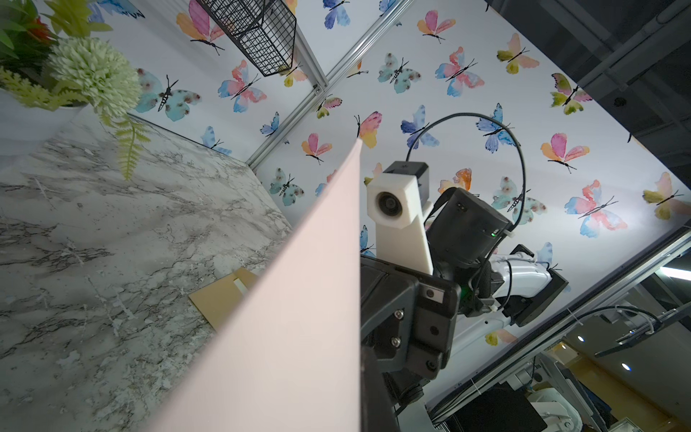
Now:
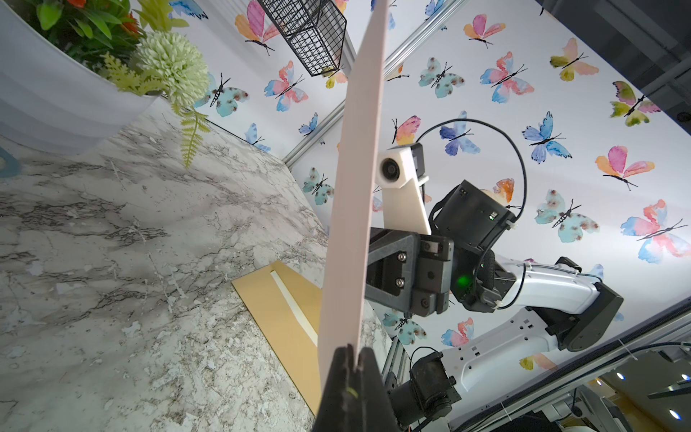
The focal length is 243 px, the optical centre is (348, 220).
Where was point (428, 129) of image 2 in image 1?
[389, 124]
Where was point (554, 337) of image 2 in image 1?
[509, 318]
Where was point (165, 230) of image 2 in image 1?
[107, 249]
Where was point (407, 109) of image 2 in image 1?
[368, 106]
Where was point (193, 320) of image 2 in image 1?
[143, 341]
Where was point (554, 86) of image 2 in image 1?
[502, 79]
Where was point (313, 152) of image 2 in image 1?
[277, 152]
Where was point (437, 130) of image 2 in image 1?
[398, 124]
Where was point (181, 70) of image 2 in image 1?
[104, 79]
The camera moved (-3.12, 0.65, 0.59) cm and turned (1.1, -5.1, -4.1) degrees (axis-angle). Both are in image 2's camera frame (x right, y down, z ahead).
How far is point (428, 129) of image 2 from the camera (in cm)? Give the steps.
Match in image 1: (389, 124)
Lens distortion: small
With the camera's turn undone = (389, 124) rotated by (-1.1, 5.1, 4.1) degrees = (418, 131)
Shift in x = 418 − 428 = -10 px
Pixels from centre = 418 − 348 = 70 px
Depth = (focal length × move right − pixels from centre × move ahead) / shift = (243 × (-3.12) − 70 × 0.59) / (-10) = (-758.16 − 41.3) / (-10) = -799.46 / (-10) = 79.9 cm
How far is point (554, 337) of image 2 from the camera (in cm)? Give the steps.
Match in image 1: (509, 318)
Lens distortion: small, but non-square pixels can throw off triangulation
Depth ≈ 39.3 cm
